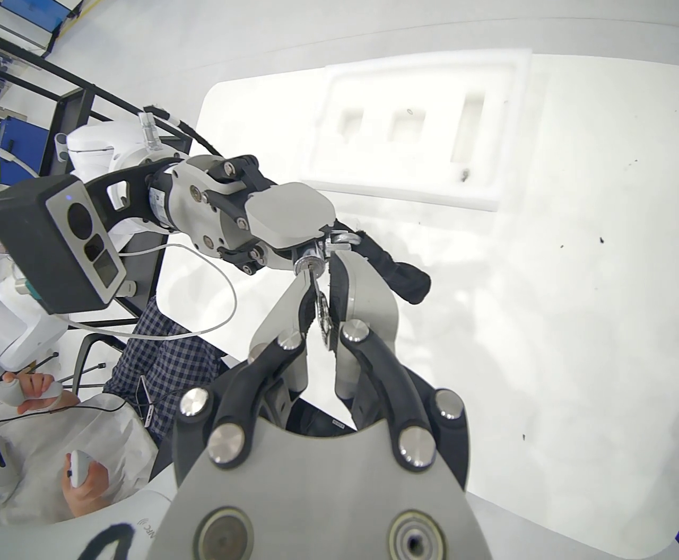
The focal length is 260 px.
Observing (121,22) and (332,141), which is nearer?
(332,141)

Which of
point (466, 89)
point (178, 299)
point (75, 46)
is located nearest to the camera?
point (466, 89)

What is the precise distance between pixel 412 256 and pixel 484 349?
0.522 feet

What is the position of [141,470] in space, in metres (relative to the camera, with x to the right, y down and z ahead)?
(-0.489, 0.514, 0.605)

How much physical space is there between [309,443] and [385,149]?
398mm

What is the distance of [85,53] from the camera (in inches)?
106.95

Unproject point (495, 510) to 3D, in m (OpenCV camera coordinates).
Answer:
(0.220, 0.322, 0.308)

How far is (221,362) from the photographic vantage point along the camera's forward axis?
0.70 metres

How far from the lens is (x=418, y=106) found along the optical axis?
36.0 centimetres

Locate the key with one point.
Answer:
(321, 312)

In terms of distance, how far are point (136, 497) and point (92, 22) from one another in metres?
5.14

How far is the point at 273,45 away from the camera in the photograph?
4.466ft

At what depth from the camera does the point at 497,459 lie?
31.0cm

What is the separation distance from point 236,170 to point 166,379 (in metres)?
0.72

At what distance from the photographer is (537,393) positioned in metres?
0.30

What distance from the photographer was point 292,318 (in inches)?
3.98

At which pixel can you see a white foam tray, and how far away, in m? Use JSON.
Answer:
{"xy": [419, 127], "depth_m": 0.362}

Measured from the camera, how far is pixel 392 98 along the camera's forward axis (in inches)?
14.78

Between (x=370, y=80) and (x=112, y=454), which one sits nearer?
(x=370, y=80)
